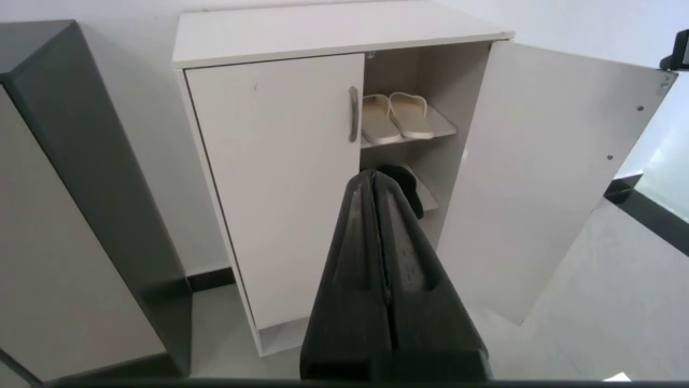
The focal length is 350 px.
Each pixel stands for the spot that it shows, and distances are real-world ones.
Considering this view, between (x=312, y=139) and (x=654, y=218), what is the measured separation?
1.44 meters

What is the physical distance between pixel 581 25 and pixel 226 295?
118.0 centimetres

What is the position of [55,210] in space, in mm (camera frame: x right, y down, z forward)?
(-380, 16, 471)

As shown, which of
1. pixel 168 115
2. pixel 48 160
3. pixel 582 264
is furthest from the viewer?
pixel 582 264

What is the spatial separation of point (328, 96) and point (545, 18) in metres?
0.69

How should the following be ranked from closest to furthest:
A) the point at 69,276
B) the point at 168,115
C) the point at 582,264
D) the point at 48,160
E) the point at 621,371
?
the point at 48,160 < the point at 69,276 < the point at 168,115 < the point at 621,371 < the point at 582,264

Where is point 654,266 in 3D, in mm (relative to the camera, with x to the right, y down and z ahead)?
(991, 217, 1130)

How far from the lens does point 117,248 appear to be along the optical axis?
22.56 inches

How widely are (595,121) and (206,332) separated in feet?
3.13

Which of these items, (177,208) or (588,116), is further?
(177,208)

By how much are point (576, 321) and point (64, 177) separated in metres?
1.20

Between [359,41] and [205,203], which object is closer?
[359,41]

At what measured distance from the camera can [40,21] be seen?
1.822 feet

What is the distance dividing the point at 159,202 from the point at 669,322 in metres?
1.40

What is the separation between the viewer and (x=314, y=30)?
504mm

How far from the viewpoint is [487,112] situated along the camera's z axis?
0.59 meters

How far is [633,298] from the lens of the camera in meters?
1.05

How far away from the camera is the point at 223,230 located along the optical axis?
57.5 cm

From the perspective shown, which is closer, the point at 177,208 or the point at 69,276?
the point at 69,276

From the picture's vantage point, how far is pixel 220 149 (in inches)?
19.22

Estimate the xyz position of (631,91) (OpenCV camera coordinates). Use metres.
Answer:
(0.374, -0.139, 0.460)

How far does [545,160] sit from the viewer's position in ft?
1.88

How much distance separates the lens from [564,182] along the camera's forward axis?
57.1 cm
